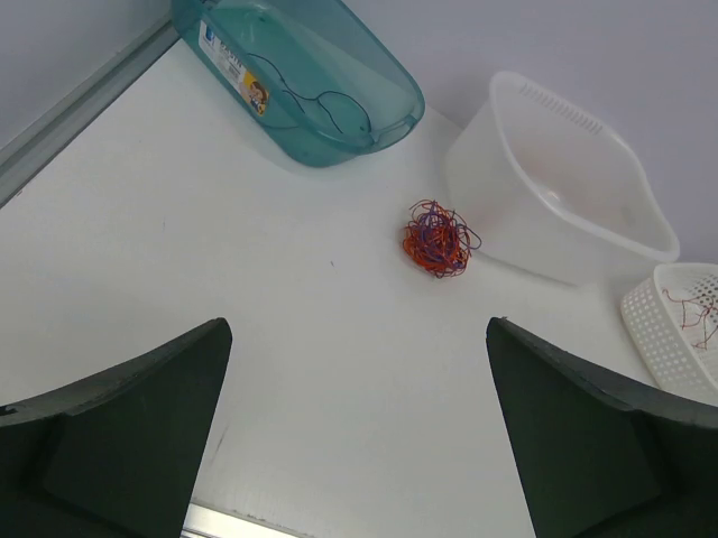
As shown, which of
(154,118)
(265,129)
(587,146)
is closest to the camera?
(154,118)

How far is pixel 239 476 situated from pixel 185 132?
38.4 centimetres

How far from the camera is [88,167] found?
1.470 ft

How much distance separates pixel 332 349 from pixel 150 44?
0.463 m

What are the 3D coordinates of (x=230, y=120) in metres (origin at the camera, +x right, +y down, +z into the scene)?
(-0.145, -0.206, 0.558)

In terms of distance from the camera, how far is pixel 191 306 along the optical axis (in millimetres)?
426

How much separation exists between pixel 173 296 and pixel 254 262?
9.1 cm

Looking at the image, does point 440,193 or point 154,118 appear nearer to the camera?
point 154,118

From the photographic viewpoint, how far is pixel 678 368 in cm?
65.2

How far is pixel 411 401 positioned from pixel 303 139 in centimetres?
33.1

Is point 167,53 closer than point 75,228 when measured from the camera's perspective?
No

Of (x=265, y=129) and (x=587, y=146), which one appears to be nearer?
(x=265, y=129)

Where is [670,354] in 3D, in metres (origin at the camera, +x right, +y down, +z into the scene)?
(0.507, 0.112, 0.660)

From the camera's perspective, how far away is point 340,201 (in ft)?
1.878

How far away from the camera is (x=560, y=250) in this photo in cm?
59.4

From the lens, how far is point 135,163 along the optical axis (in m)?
0.473

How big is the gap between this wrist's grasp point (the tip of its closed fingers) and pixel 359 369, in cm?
32.9

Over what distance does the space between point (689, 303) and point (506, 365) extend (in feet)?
3.090

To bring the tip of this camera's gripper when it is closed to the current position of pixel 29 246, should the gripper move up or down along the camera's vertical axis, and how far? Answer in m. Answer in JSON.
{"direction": "up", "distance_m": 0.050}

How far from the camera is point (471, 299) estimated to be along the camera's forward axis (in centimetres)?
59.6

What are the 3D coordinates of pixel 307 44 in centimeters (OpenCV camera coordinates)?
(-5.7, -38.1, 69.5)

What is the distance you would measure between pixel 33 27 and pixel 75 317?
11.47 inches

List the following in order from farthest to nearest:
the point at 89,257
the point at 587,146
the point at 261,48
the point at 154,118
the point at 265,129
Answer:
1. the point at 587,146
2. the point at 261,48
3. the point at 265,129
4. the point at 154,118
5. the point at 89,257

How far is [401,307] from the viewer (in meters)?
0.534

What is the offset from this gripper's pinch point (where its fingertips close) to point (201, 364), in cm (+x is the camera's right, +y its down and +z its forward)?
(-3.9, 0.6, -2.5)

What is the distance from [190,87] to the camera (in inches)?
21.89

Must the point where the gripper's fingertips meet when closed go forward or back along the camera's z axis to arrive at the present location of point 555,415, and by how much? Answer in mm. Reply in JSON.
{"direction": "back", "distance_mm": 54}
